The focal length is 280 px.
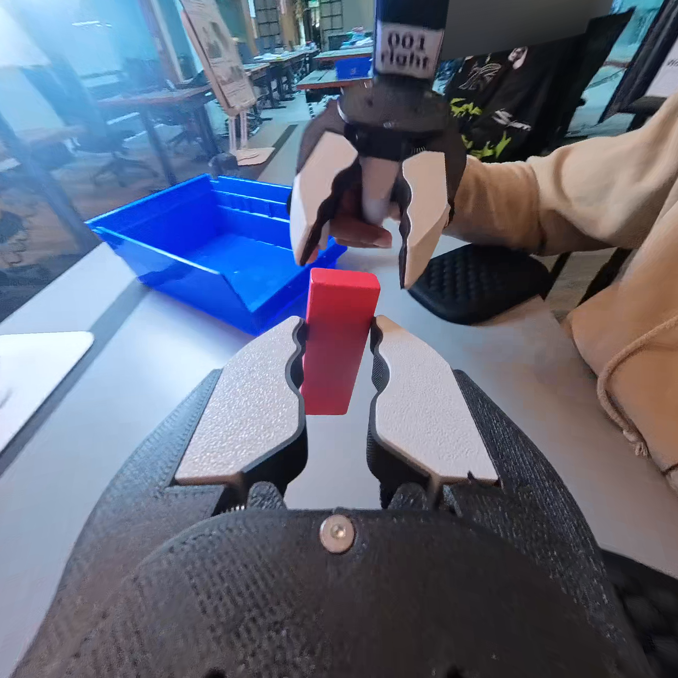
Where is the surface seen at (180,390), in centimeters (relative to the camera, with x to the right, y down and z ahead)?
(-17.2, 5.6, 31.0)

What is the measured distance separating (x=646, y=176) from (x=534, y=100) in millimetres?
770

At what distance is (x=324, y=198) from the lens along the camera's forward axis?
16.3cm

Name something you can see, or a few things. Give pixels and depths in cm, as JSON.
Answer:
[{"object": "grey bench", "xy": [128, 374], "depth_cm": 33.1}, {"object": "grey table", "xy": [110, 385], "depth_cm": 32.1}, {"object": "blue bin", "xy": [205, 245], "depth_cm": 53.0}, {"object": "upright red block", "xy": [339, 337], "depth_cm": 13.4}]

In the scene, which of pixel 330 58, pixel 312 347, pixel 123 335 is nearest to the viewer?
pixel 312 347

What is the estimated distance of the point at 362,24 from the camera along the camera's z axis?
15.097ft

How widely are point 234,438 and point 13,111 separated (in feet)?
18.726

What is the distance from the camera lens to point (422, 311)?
37.0 centimetres

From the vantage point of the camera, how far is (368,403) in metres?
0.282

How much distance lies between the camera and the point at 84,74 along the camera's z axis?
3.545 meters

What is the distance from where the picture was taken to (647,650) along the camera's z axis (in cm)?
14.8

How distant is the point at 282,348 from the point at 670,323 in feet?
0.946

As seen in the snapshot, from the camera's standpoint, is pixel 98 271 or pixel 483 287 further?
pixel 98 271

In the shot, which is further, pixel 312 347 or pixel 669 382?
pixel 669 382

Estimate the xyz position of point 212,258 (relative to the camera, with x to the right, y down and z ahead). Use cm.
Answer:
(-22.1, -14.1, 49.8)

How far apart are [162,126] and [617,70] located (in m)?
5.137

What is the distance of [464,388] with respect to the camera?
3.43 inches

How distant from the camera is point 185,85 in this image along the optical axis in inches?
112.93
